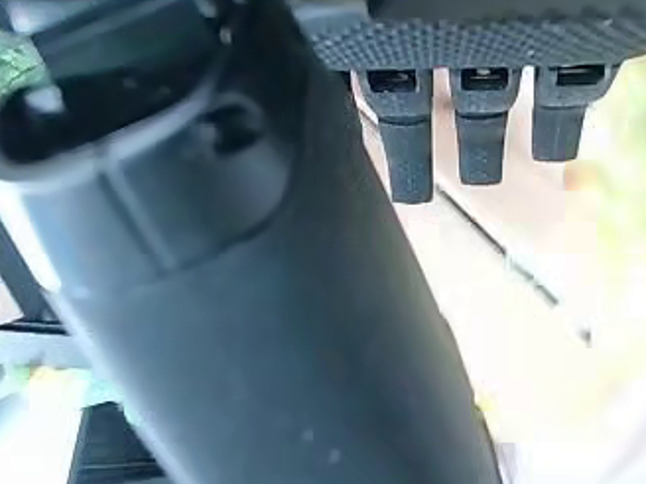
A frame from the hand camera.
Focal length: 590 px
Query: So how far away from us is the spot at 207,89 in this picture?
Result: 5.1cm
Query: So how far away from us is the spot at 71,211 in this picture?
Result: 5.2cm
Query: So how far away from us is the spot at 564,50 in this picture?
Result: 8.6cm
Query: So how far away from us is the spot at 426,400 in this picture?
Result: 6.9cm
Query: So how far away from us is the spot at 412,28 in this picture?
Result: 8.1cm
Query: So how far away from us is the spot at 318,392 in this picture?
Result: 6.1cm
